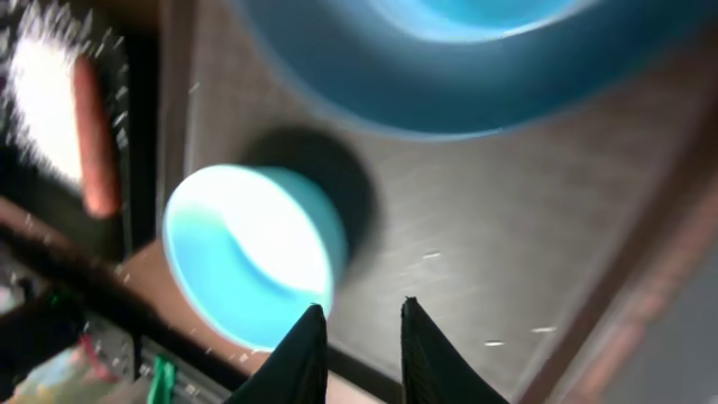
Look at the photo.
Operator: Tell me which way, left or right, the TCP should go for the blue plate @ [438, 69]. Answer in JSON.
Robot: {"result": "right"}
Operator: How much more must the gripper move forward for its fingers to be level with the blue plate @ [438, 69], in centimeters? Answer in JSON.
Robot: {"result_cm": 11.8}
